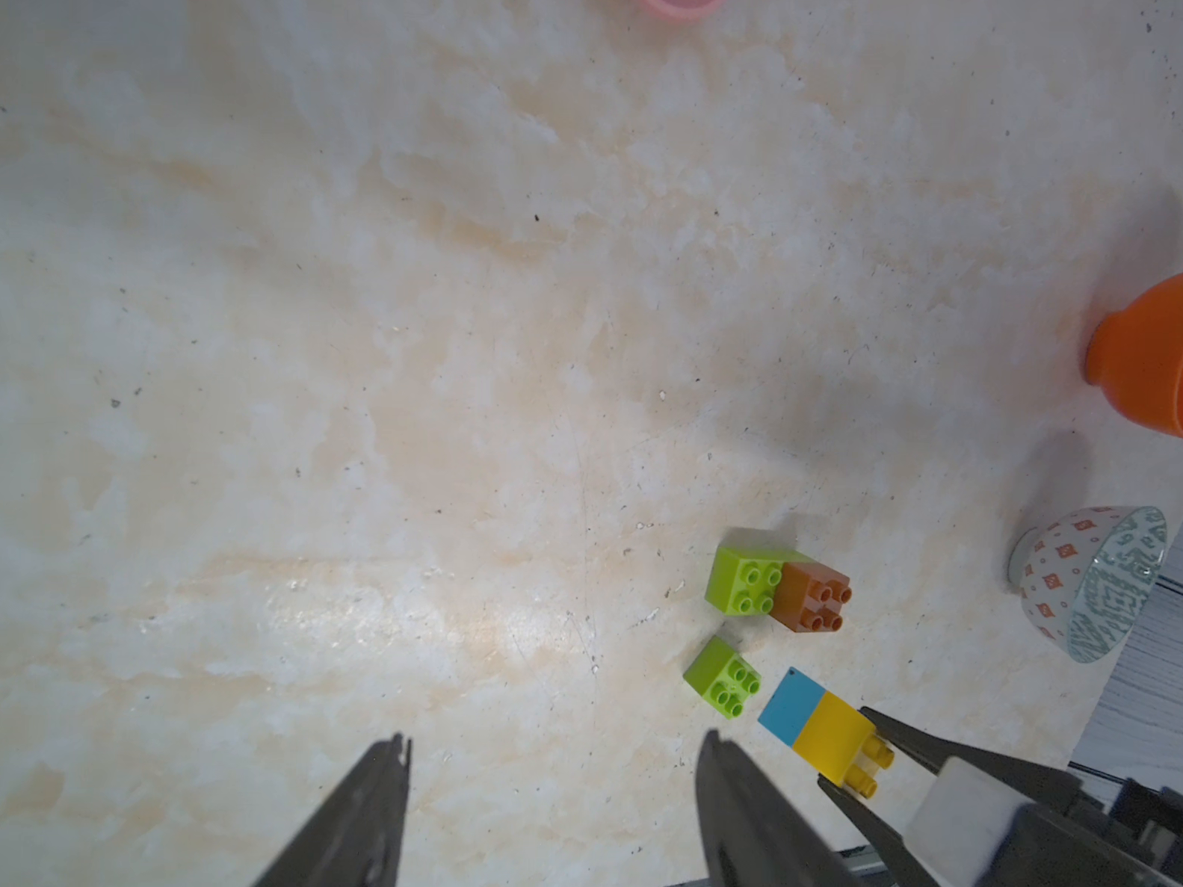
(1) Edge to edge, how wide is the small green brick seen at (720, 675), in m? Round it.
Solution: 0.04 meters
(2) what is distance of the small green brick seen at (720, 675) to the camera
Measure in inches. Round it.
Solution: Roughly 11 inches.
